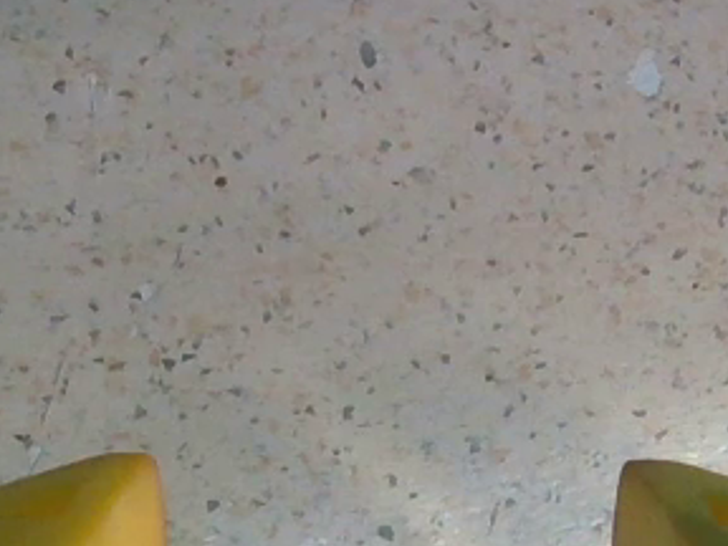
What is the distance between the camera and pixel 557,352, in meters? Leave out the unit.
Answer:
0.225
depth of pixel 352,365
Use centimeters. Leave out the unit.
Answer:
21.8
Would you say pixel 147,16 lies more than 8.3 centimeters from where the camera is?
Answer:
Yes
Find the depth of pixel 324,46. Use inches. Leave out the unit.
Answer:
8.1
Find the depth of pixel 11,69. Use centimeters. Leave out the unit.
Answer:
19.7
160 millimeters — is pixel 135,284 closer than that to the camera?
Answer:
No
